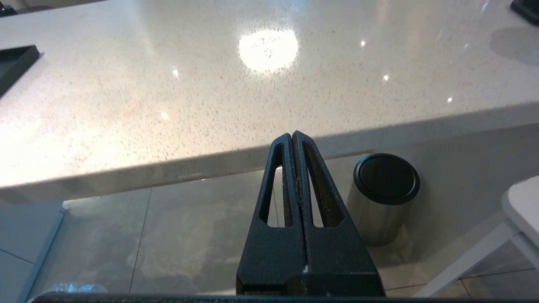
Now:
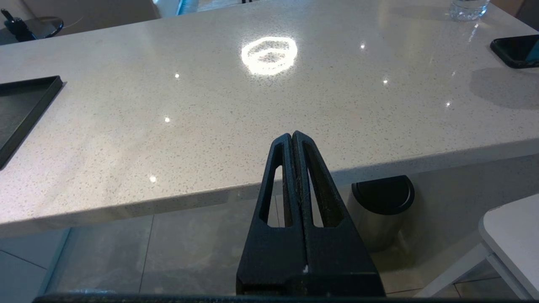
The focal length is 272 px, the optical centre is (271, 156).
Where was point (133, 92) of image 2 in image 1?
[115, 61]
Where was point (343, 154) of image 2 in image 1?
[347, 116]
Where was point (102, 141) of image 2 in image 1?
[76, 109]
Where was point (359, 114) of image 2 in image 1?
[365, 76]
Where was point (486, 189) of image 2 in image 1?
[500, 172]
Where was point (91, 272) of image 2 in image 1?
[81, 267]
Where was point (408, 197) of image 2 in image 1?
[413, 185]
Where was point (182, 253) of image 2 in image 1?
[176, 247]
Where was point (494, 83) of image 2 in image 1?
[517, 42]
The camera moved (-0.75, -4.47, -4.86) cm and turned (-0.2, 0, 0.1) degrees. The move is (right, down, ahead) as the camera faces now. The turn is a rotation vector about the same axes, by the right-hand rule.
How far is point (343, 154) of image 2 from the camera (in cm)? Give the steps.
In image 1: (347, 116)
Lens distortion: small
Corrected for the turn = (347, 116) rotated by (0.2, 0, -0.1) degrees = (347, 115)
Parallax in y = 115 - 154 = -39 px
Pixels from centre = 115 - 156 = -41 px
Depth = (focal length × move down - pixels from centre × move ahead) / parallax = (272 × (-4.47) - (-41) × (-4.86)) / (-39) = (-1215.84 - 199.26) / (-39) = -1415.1 / (-39) = 36.3 cm
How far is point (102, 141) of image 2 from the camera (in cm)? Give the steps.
In image 1: (76, 109)
Lens distortion: small
Corrected for the turn = (76, 109) rotated by (0.2, 0, -0.1) degrees = (76, 108)
Parallax in y = 108 - 141 = -33 px
Pixels from centre = 108 - 156 = -48 px
Depth = (focal length × move down - pixels from centre × move ahead) / parallax = (272 × (-4.47) - (-48) × (-4.86)) / (-33) = (-1215.84 - 233.28) / (-33) = -1449.12 / (-33) = 43.9 cm
